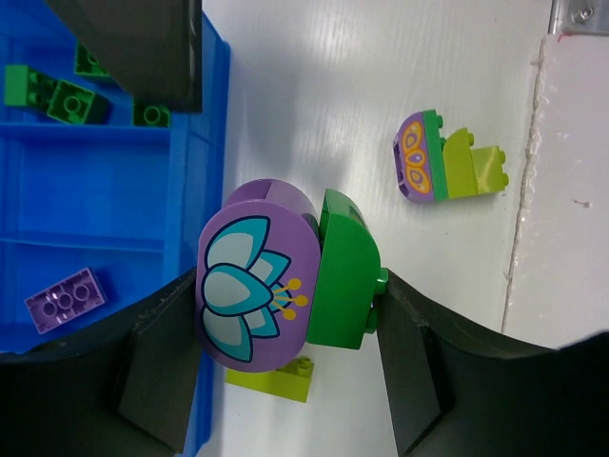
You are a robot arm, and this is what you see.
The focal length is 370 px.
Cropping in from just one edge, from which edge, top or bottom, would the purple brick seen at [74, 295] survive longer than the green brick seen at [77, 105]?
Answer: top
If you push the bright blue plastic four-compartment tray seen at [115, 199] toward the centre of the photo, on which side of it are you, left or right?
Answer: left
